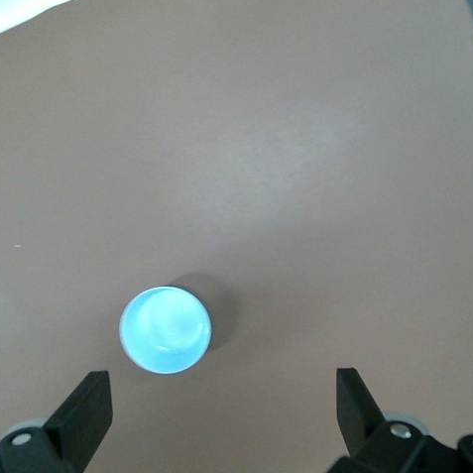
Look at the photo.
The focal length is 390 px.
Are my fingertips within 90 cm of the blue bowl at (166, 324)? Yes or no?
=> Yes
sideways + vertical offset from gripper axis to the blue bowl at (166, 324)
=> 10.7 cm to the left; 11.4 cm down
